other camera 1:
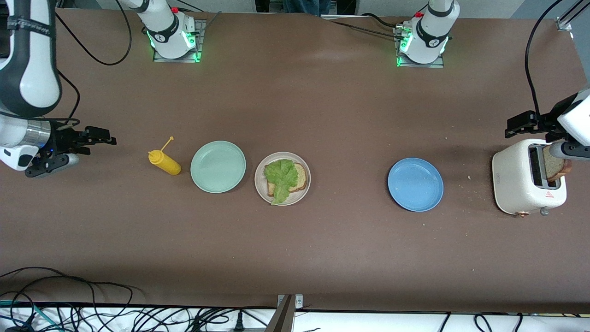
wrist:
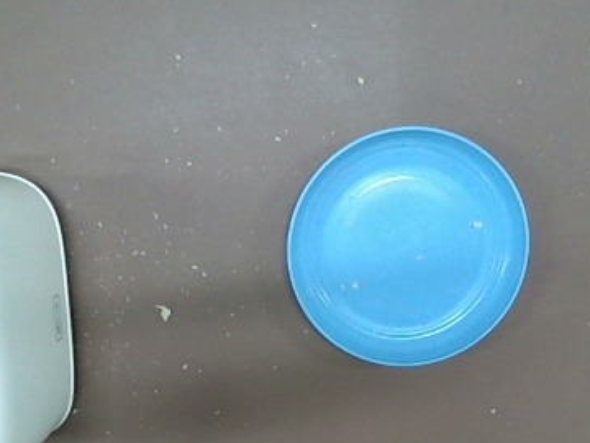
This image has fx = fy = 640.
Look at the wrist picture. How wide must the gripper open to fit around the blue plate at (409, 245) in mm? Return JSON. {"estimate_mm": 199}
